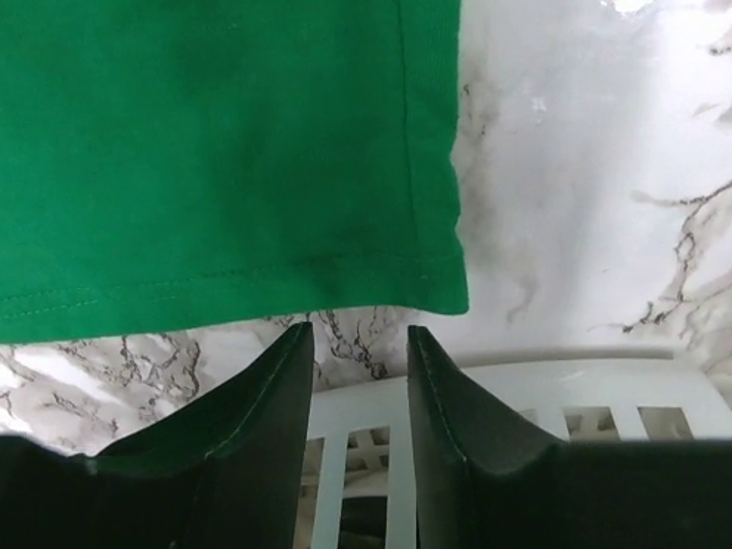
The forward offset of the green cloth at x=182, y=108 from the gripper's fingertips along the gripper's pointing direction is 0.026 m.
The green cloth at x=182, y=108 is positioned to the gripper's left.
